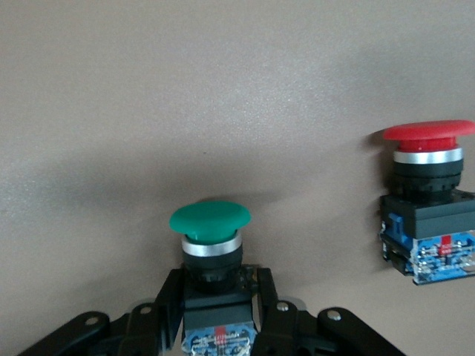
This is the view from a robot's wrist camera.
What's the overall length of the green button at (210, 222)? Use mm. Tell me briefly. About 35 mm.
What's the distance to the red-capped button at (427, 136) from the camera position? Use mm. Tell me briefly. The red-capped button at (427, 136) sits about 127 mm away.
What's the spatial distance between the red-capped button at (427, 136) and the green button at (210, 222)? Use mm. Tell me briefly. Somewhere around 104 mm.
